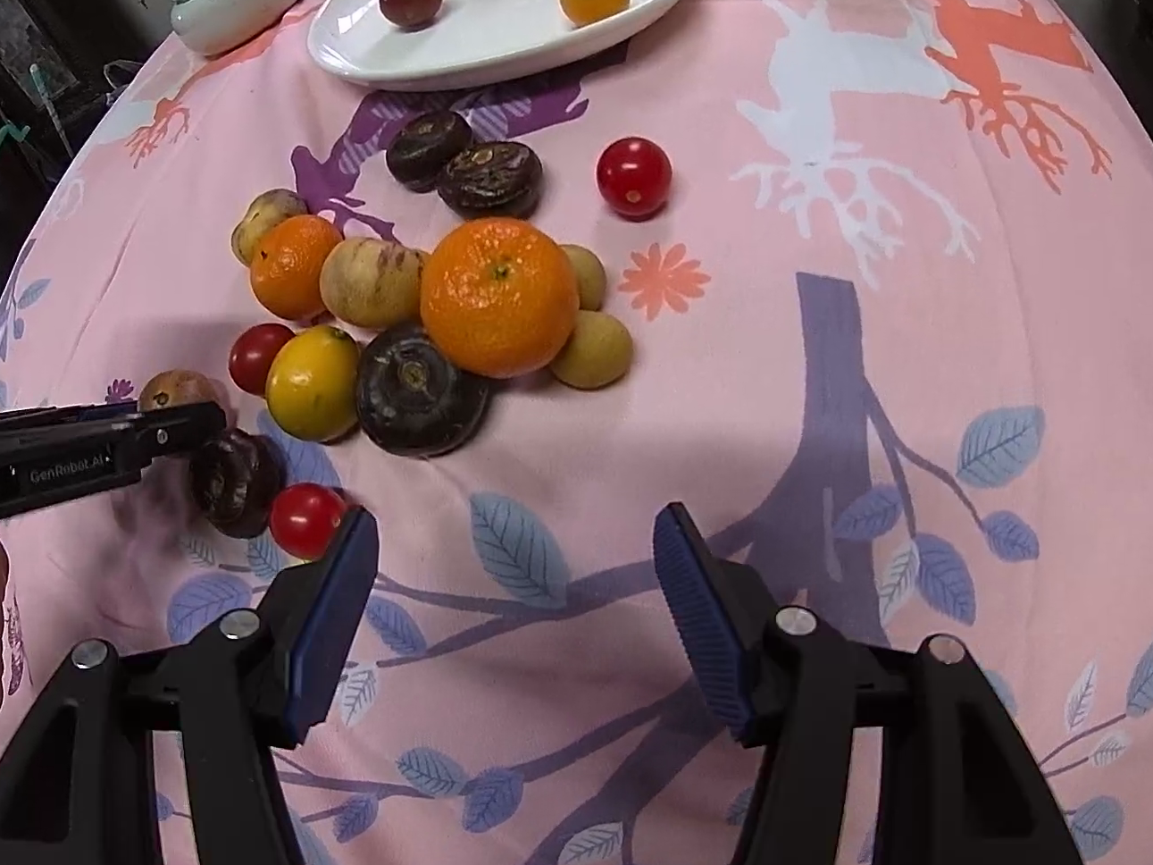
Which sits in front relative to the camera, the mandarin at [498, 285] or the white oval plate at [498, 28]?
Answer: It looks like the mandarin is nearer.
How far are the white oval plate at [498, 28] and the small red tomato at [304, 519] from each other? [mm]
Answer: Estimated: 288 mm.
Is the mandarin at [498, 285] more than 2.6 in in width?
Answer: nope
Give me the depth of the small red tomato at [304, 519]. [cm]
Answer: That's 17 cm.
